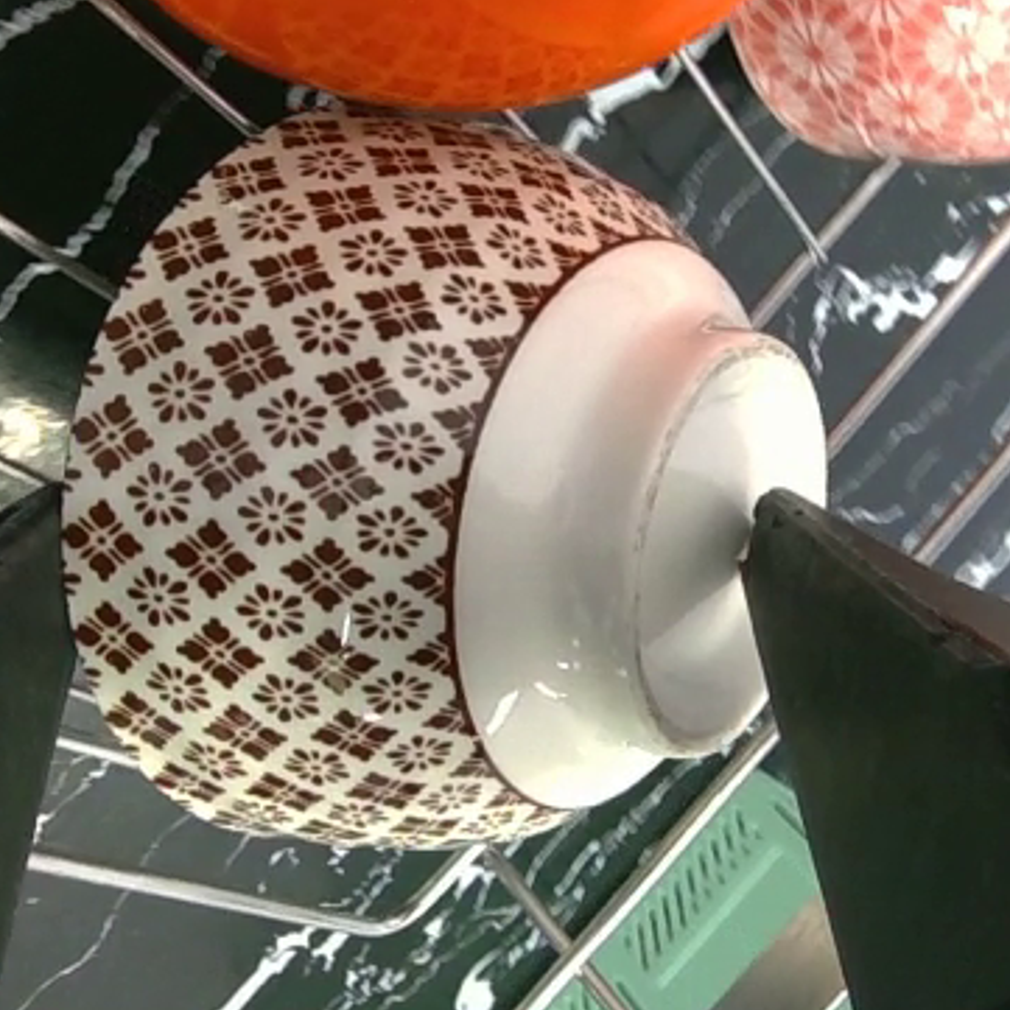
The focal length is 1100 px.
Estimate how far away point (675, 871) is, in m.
0.37
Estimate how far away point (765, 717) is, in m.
0.37
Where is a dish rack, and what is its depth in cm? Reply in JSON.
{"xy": [574, 975], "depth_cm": 37.3}
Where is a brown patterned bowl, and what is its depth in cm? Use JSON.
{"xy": [432, 429], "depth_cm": 11.7}
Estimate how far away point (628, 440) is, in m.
0.12
